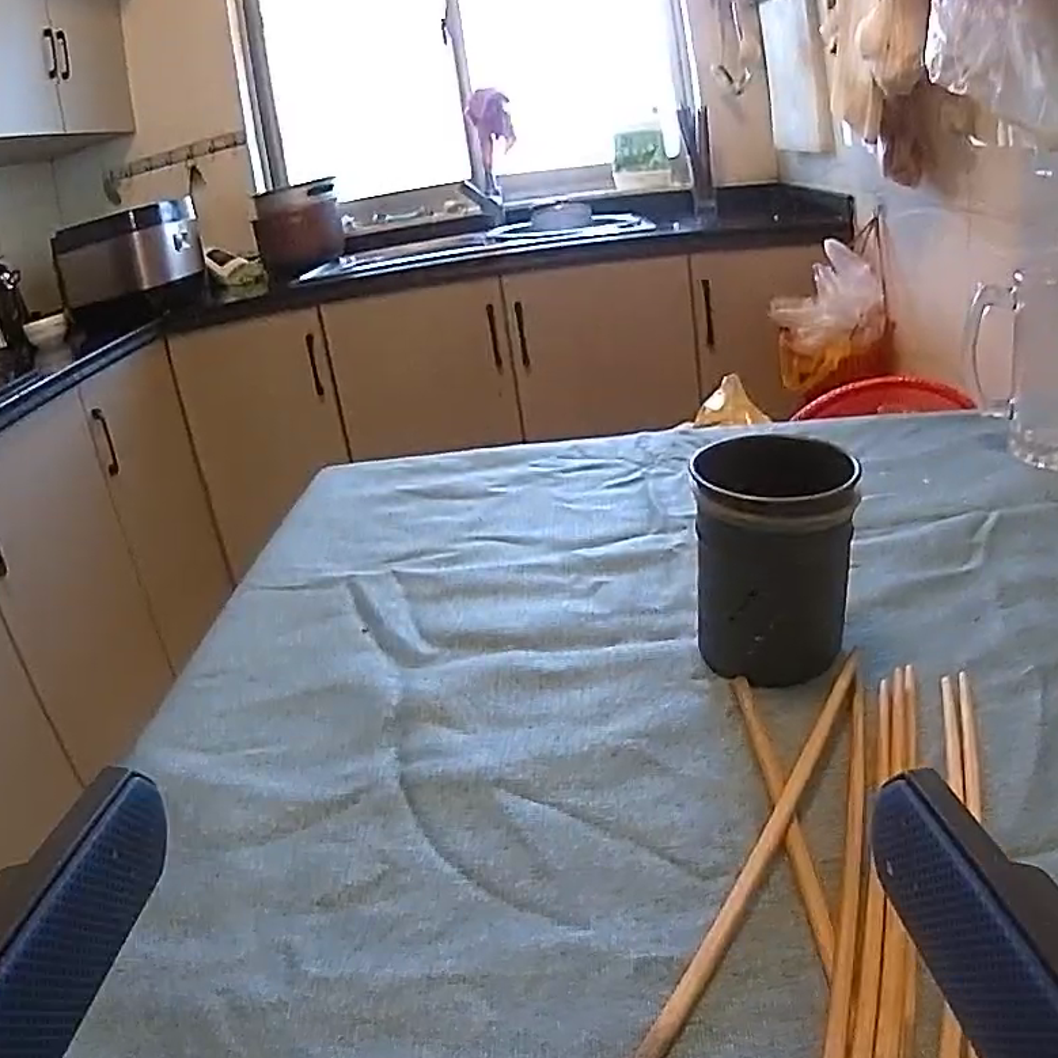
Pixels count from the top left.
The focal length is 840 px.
[request] If the robot turned its wrist camera as little as possible so that the dark cup just slipped out of view, would it turn right or left? Return JSON.
[reply] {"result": "left"}
[request] If every pixel's y were replaced by height minus y, which side would the dark cup land on, left or right? Return JSON.
[reply] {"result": "right"}
